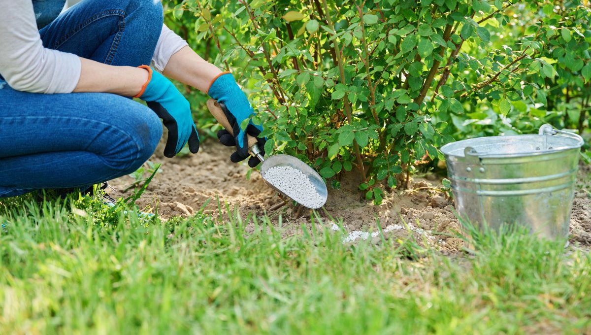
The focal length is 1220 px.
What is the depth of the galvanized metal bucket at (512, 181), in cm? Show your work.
Edges: (440, 149), (581, 149)
True size ≈ 25.5 cm
Size in pixels = 581 − 440 = 141 px
Depth = focal length × true size ÷ size in pixels = 1220 × 25.5 ÷ 141 = 220.6 cm
